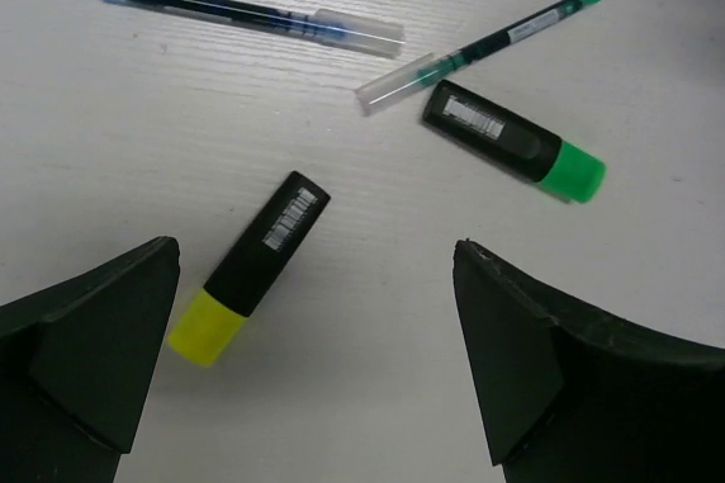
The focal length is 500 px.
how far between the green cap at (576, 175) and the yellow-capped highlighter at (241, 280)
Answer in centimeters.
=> In the real scene, the green cap at (576, 175) and the yellow-capped highlighter at (241, 280) are separated by 18 centimeters, point to point.
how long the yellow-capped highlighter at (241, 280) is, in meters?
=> In the real world, the longest dimension of the yellow-capped highlighter at (241, 280) is about 0.10 meters.
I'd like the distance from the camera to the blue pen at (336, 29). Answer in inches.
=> The distance from the camera to the blue pen at (336, 29) is 9 inches.
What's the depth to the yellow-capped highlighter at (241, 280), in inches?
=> In this image, the depth of the yellow-capped highlighter at (241, 280) is roughly 9 inches.
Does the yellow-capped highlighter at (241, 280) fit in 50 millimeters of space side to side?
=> Yes
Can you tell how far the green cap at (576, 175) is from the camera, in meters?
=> Seen from the camera, the green cap at (576, 175) lies at a depth of 0.26 meters.
